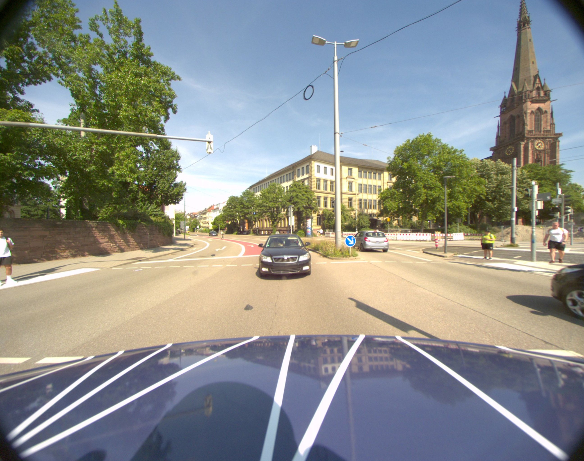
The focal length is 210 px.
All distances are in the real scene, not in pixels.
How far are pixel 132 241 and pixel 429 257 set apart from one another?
2209 cm

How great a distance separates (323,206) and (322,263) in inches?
1761

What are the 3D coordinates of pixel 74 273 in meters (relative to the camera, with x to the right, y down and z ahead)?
(-9.95, 1.85, 9.32)

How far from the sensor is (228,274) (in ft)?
27.0

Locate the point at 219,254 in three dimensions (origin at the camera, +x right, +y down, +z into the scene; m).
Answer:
(-5.60, 1.66, 15.52)

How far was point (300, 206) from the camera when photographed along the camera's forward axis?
42469 millimetres

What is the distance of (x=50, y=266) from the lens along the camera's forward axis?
10678mm

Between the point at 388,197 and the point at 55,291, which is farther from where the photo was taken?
the point at 388,197

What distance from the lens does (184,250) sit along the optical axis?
19890 mm

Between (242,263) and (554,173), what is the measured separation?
81.3m

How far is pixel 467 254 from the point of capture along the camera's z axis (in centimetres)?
1329

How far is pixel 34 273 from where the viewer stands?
29.7 ft

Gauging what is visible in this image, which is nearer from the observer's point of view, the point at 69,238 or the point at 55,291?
the point at 55,291

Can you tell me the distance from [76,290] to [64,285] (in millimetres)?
1387

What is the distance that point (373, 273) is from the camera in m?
7.53

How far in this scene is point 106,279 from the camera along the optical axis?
26.4 ft

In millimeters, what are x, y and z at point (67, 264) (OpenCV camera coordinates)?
(-12258, 1731, 11158)

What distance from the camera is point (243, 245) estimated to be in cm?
2441

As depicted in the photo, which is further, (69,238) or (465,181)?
(465,181)

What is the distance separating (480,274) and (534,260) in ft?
21.8

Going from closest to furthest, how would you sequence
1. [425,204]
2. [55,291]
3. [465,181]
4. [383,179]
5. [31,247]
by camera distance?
[55,291], [31,247], [465,181], [425,204], [383,179]

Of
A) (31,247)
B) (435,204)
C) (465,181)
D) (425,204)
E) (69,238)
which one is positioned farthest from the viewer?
(425,204)

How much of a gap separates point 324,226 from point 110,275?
4651cm
